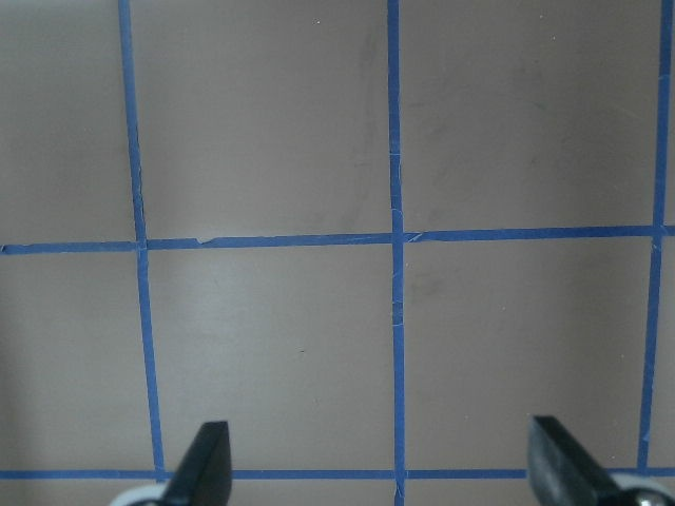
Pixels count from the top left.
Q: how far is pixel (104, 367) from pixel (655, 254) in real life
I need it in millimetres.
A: 537
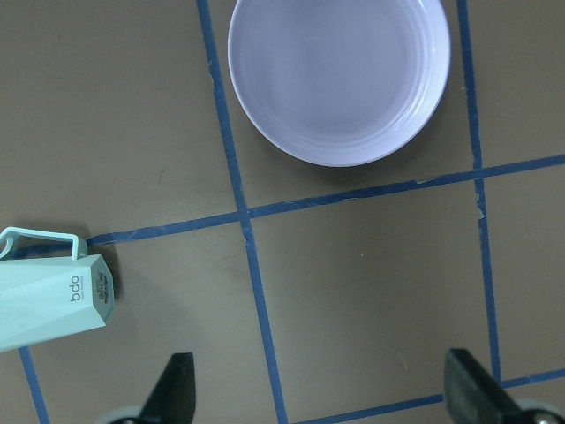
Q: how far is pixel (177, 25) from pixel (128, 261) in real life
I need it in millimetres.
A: 230
